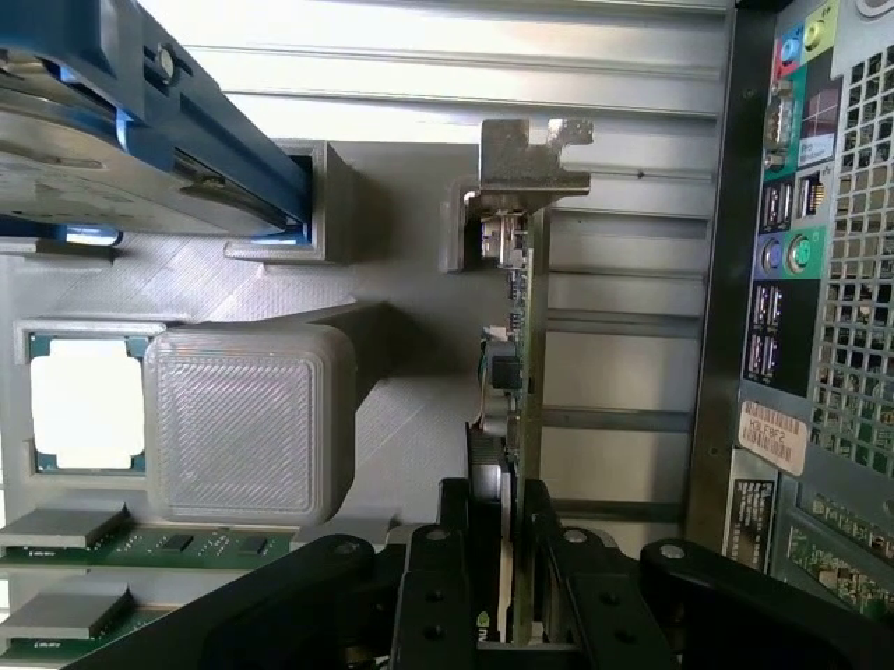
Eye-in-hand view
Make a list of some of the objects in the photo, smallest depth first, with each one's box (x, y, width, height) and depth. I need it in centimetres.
gray plastic block: [144, 322, 214, 204], 7.6 cm
gray plastic block: [0, 504, 129, 45], 20.3 cm
green RAM module: [0, 525, 293, 46], 20.8 cm
gray plastic block: [0, 583, 133, 56], 20.9 cm

